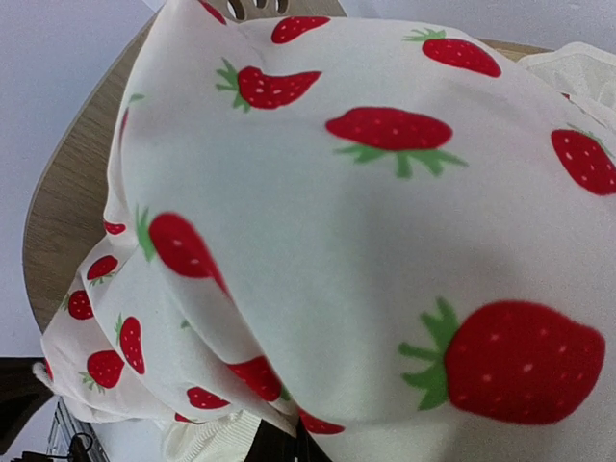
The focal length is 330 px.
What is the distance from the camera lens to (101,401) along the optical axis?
0.10 metres

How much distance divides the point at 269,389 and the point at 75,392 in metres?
0.10

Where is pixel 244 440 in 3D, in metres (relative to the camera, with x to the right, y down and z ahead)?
(-0.044, 0.163, 0.221)

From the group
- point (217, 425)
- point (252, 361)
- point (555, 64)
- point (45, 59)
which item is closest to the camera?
point (252, 361)

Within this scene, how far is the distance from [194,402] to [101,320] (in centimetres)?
5.0

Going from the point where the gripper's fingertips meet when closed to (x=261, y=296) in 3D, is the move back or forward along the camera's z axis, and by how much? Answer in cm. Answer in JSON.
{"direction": "back", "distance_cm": 2.7}

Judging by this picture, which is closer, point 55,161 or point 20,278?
point 55,161

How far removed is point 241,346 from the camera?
2.73 inches

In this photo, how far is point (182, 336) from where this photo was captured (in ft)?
0.25

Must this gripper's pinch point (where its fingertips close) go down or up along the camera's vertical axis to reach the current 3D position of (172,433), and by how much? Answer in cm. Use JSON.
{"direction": "down", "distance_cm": 14.0}

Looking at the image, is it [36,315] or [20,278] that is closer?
[36,315]

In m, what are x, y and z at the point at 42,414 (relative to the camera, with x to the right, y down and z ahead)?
(-0.546, 0.386, 0.475)

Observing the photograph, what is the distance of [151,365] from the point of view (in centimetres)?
8.7

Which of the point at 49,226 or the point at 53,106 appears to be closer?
the point at 49,226

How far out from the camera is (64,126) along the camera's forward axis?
0.44 metres

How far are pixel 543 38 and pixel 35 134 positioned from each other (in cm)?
70.6

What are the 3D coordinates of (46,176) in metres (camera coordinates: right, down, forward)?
(-0.135, -0.029, 0.138)

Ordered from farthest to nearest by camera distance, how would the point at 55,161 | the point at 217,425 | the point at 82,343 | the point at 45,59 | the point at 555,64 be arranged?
the point at 45,59 → the point at 217,425 → the point at 555,64 → the point at 55,161 → the point at 82,343

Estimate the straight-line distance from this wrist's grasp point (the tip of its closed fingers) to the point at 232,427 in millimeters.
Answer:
181

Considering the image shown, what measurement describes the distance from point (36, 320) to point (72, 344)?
8.1 centimetres

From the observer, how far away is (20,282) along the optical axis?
42.7cm

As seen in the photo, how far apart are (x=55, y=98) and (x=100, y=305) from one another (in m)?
0.51

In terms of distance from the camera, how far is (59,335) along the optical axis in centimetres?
10.8

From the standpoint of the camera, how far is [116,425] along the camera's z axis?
0.41m

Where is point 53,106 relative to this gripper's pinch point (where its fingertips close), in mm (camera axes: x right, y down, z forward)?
(-408, -259, 320)

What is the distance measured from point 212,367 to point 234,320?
0.051 feet

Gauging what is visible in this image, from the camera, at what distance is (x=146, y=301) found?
9.1cm
